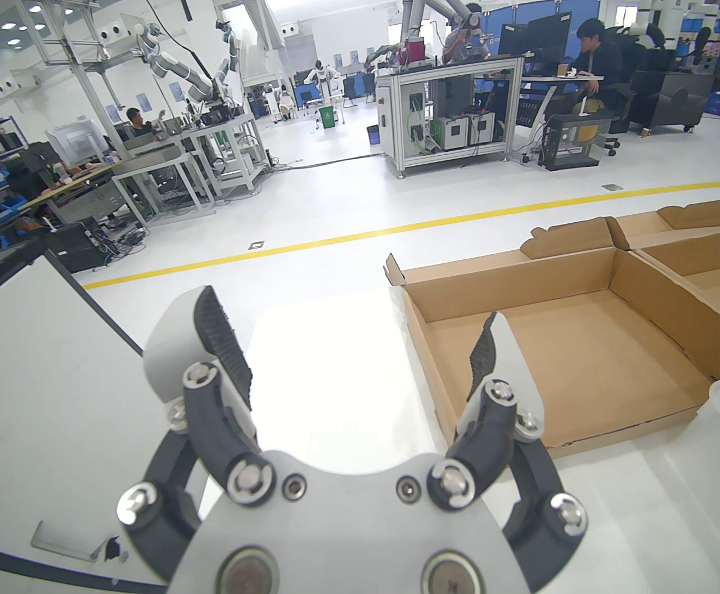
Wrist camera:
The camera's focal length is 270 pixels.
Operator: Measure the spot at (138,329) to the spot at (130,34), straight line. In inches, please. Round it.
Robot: About 148 in.
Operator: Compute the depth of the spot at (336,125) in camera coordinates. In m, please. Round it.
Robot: About 5.96 m.
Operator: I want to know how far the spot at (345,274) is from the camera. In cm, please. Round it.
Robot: About 178 cm.
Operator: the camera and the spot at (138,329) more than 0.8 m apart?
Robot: Yes.
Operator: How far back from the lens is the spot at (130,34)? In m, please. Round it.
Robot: About 2.83 m.
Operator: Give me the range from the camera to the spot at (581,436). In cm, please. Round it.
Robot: About 25 cm.
